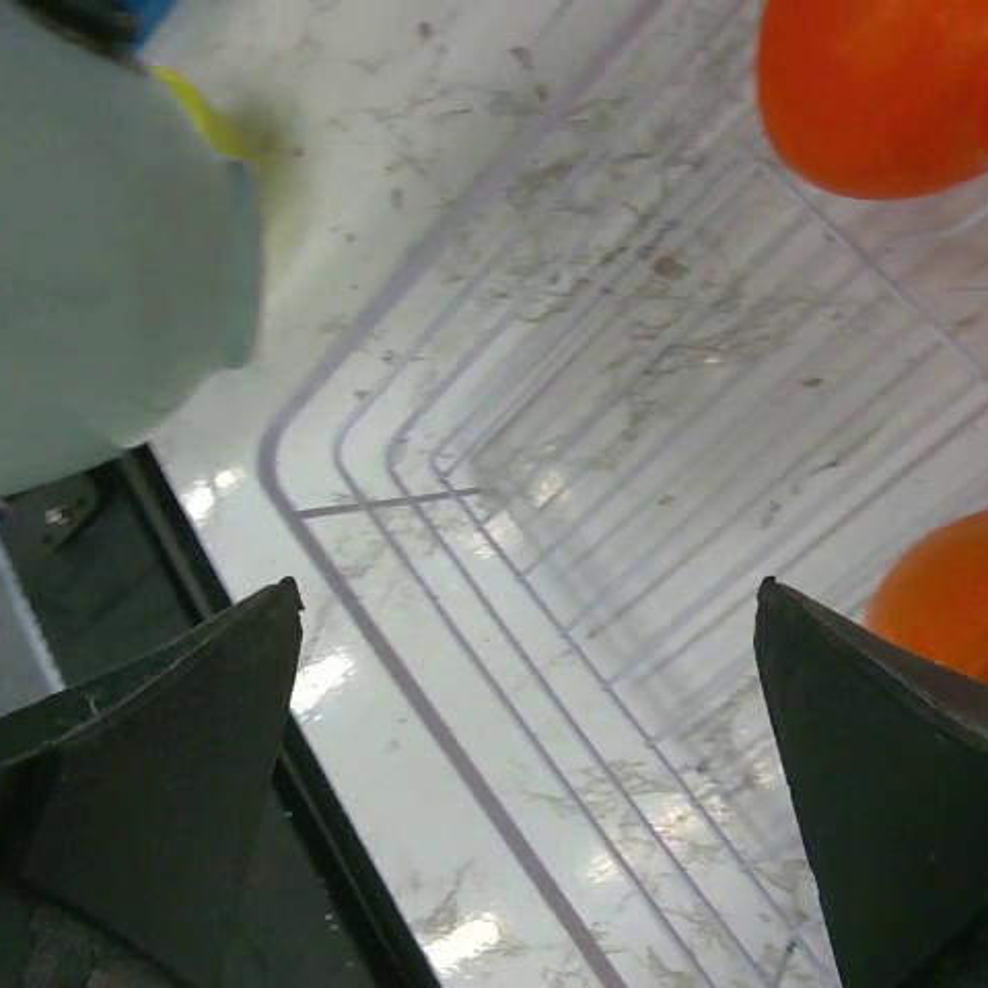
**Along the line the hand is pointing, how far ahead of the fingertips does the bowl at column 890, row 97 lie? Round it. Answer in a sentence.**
The bowl at column 890, row 97 lies ahead of the gripper tips, along the gripper axis, by 6in.

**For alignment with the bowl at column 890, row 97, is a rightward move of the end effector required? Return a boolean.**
True

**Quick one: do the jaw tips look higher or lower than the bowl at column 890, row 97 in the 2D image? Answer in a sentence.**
In the 2D image, the jaw tips appear lower than the bowl at column 890, row 97.

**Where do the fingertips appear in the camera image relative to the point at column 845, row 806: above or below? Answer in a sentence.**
The fingertips appear above the point at column 845, row 806 in the camera image.

